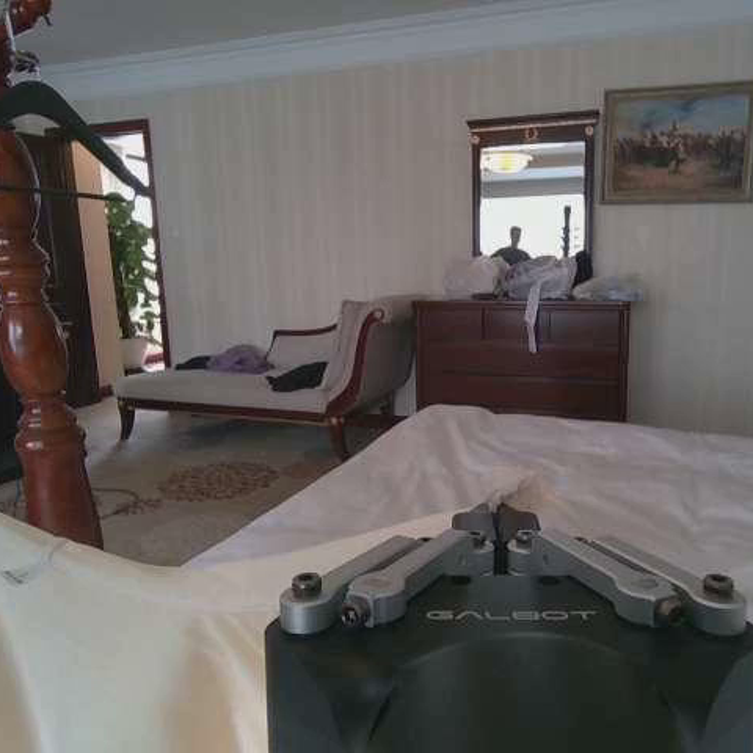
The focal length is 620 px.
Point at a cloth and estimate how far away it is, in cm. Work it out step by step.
Location: (242, 360)
Opposite edges: (210, 359), (264, 359)
Size in the image = 264 - 210 = 54 px
Real size ≈ 34.5 cm
Distance = focal length * real size / size in the image = 620 * 34.5 / 54 = 396.1 cm
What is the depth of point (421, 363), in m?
3.48
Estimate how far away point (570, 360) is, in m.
3.23
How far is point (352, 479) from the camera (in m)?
1.30
